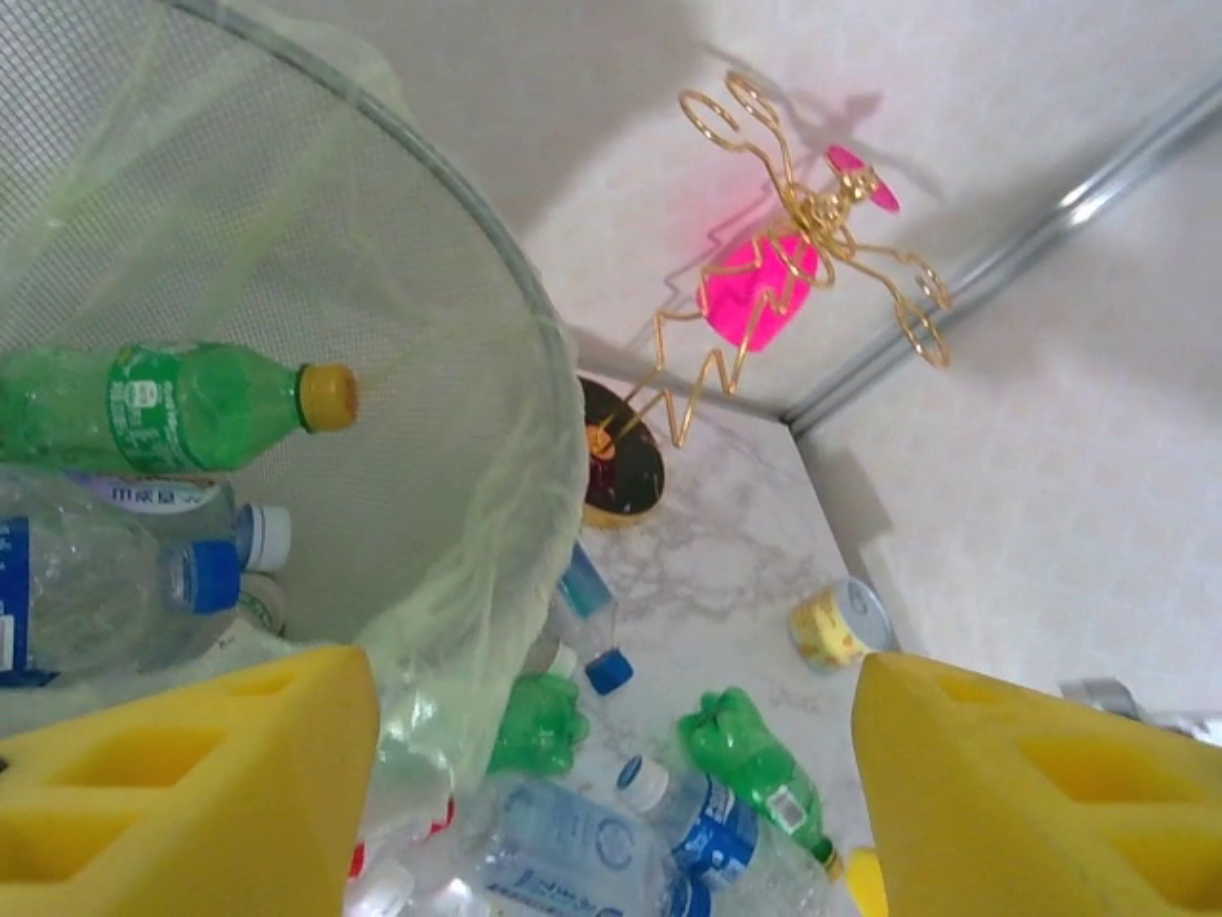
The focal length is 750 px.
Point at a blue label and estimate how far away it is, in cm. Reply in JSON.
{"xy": [715, 851], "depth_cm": 46.6}
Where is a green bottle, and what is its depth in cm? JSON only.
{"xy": [149, 409], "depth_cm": 31.2}
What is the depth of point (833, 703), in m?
0.702
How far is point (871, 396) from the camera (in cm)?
92.5
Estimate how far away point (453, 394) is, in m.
0.312
